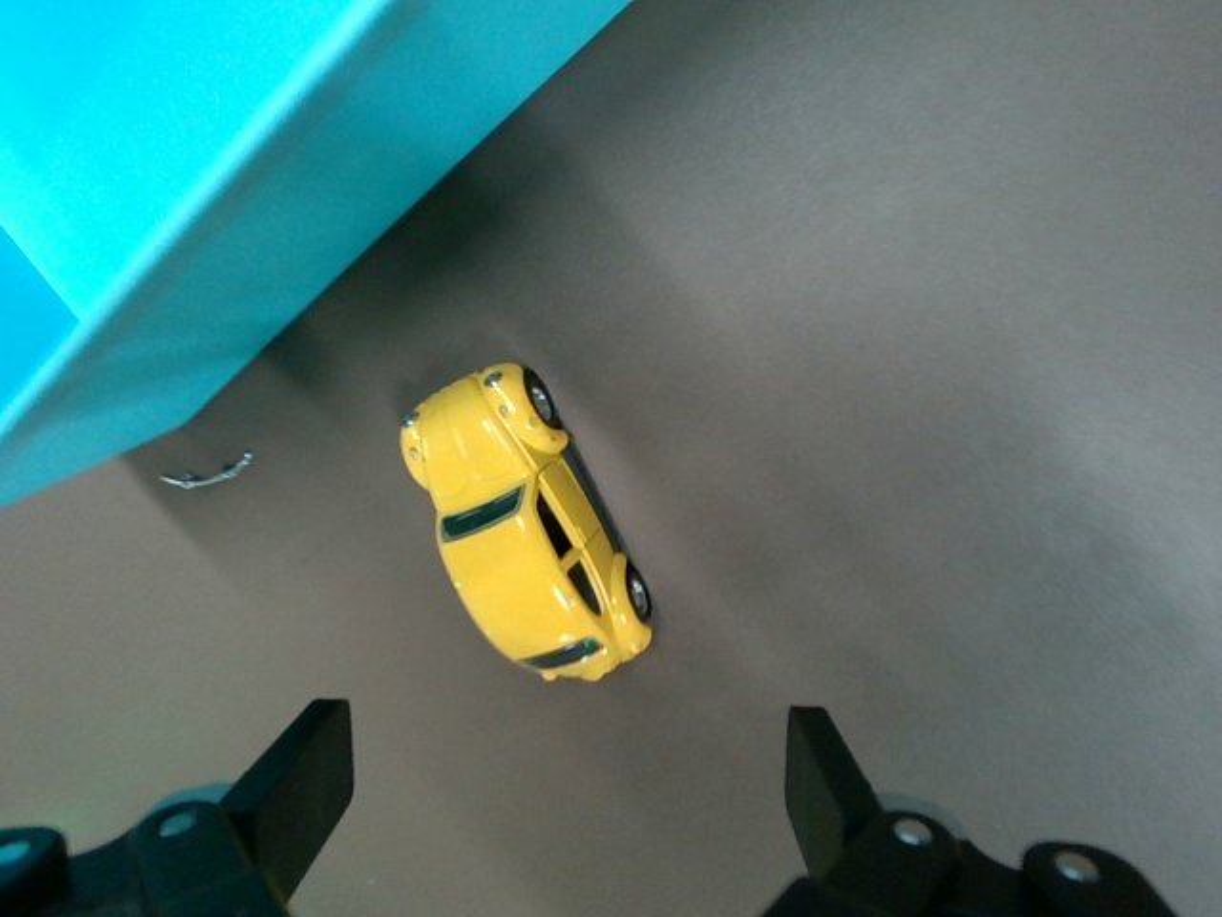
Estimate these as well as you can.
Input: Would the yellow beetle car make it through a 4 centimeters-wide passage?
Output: Nope.
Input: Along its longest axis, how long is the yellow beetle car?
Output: About 10.3 centimeters.
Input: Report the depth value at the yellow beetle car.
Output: About 21.2 centimeters.
